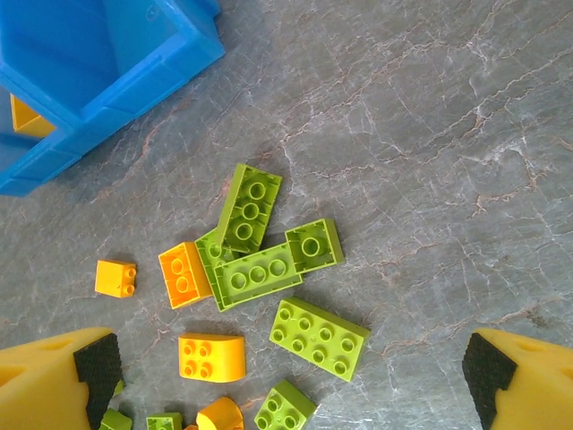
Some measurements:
To reach the blue bin near 90,63, the lime green brick near 307,331 would have to move horizontally in the image, toward the left.
Looking at the image, the lime green brick near 307,331 is positioned relative to the blue bin near 90,63 in this vertical direction: down.
